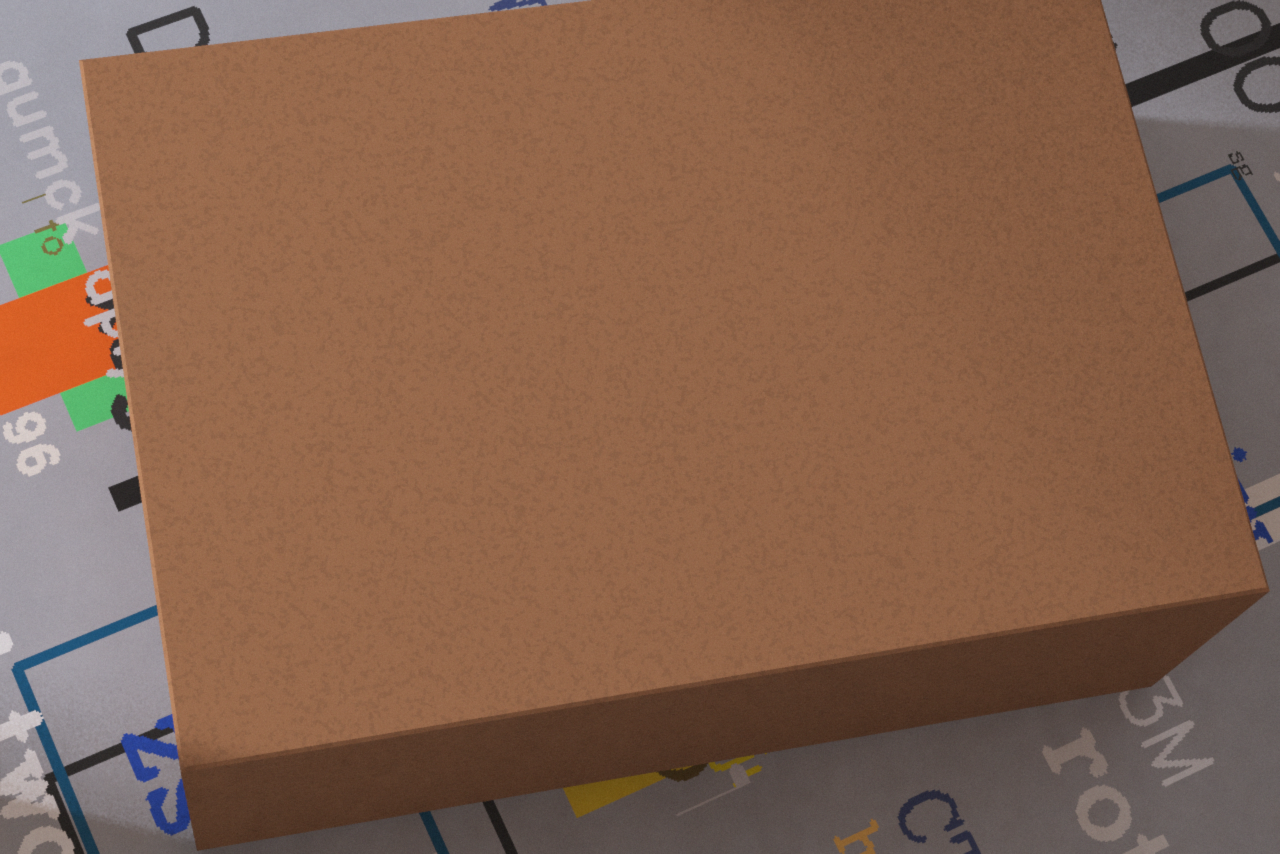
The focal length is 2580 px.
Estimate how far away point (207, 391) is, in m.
0.54
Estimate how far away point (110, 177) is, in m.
0.56
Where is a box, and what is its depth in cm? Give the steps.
Position in the image: (647, 392)
Edges: (135, 456), (1179, 276)
Size in the image = sqrt((1179 - 135)**2 + (456 - 276)**2) = 1059 px
Real size ~ 23.3 cm
Depth = focal length * real size / size in the image = 2580 * 23.3 / 1059 = 56.8 cm
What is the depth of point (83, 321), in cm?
63.3
